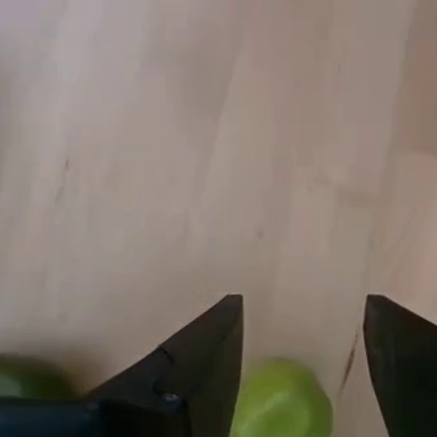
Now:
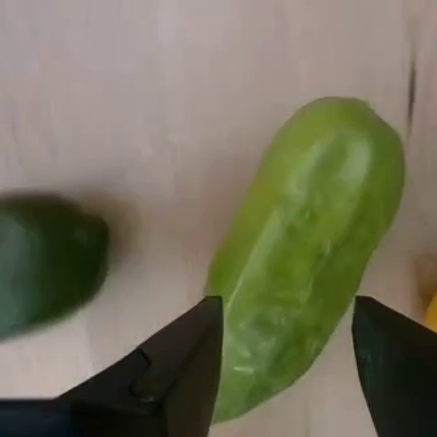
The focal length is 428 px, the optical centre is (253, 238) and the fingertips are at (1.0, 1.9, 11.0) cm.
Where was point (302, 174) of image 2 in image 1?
[253, 420]
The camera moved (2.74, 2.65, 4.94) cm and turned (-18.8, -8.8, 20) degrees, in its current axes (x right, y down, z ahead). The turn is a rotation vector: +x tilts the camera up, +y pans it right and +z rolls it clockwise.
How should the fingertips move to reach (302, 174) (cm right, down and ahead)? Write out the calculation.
In image 1: (253, 420)
Lens distortion: small
Without the rotation = (253, 420) rotated by (18.8, 8.8, -20) degrees = (352, 253)
Shift in y = 253 − 174 = 79 px
Pixels from centre = 253 − 238 = 15 px
Depth = (focal length × move down − pixels from centre × move ahead) ÷ shift = (428 × 2.65 − 15 × 4.94) ÷ 79 = (1134.2 − 74.1) ÷ 79 = 1060.1 ÷ 79 = 13.4 cm
Right of the camera = (x − centre x) × depth ÷ focal length = (302 − 253) × 13.4 ÷ 428 = 1.5 cm
Down from the camera = (y − centre y) × depth ÷ focal length = (174 − 238) × 13.4 ÷ 428 = -2.0 cm
From the fingertips = (right, down, depth) − fingertips = (1.5, -2.0, 13.4) − (1.0, 1.9, 11.0) = (0.5, -3.9, 2.4) cm
Would closing now pinch that exact spot? no
